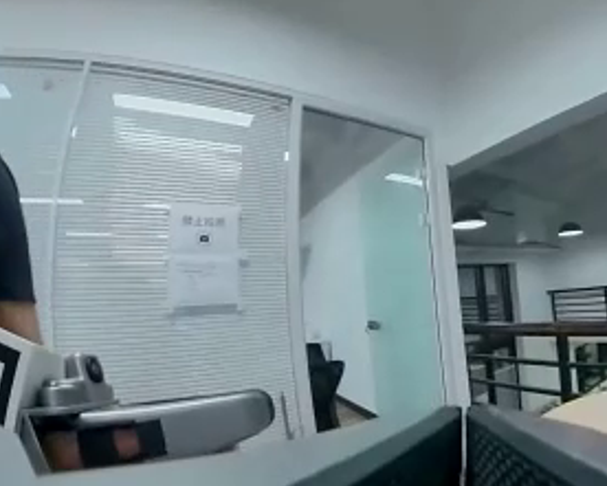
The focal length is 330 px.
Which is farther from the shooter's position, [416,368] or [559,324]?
[416,368]

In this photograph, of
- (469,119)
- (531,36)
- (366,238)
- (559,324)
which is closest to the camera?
(559,324)

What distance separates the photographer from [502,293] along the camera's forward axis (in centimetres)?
655.7

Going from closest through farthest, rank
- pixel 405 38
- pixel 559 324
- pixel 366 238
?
pixel 559 324
pixel 405 38
pixel 366 238

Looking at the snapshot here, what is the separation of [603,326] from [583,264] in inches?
250.87

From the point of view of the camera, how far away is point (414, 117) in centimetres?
220.6

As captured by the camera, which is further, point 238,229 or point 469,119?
point 469,119

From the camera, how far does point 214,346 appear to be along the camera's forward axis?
63.89 inches

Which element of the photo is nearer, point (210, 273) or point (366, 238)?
point (210, 273)

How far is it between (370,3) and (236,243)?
2.034m

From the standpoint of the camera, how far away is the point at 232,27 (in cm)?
197.2

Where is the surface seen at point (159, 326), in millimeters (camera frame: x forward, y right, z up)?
(1576, -660, -358)

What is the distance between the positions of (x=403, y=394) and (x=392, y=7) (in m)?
3.071

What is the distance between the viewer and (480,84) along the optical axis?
6.461 ft

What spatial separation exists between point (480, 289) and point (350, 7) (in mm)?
6190

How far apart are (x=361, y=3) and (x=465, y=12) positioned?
2.717 feet

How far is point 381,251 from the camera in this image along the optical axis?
2.668m

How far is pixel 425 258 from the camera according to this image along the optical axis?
83.60 inches

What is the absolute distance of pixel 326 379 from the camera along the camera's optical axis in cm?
186.8

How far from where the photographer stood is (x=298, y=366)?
5.561 ft

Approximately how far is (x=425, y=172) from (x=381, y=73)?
779 millimetres

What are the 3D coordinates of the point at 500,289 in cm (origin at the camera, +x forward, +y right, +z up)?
(656.5, 434.5, -108.9)

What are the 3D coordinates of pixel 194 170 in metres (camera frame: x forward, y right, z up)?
(1.746, -0.544, 0.347)
